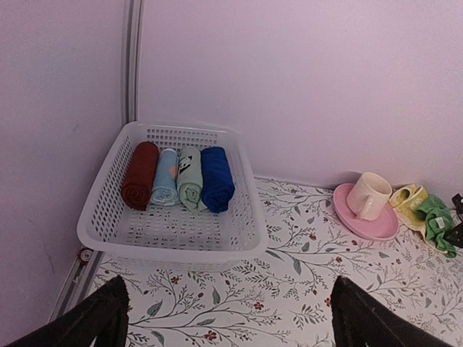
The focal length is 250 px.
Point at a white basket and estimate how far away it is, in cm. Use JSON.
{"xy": [176, 238], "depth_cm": 42.5}
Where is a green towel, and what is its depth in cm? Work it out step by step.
Pixel: (189, 178)
Opposite edges: (177, 180), (202, 178)
Span in the image = √((202 - 177)² + (180 - 178)²) = 25 px
Real span ≈ 4.7 cm
Depth = focal length × real span / span in the image = 250 × 4.7 / 25 = 47.0 cm
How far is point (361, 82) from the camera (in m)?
0.483
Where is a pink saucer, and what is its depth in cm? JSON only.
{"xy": [383, 229], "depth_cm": 52.4}
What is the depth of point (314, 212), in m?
0.548
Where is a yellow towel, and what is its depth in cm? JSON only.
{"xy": [410, 195], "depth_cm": 58.5}
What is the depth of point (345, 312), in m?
0.079
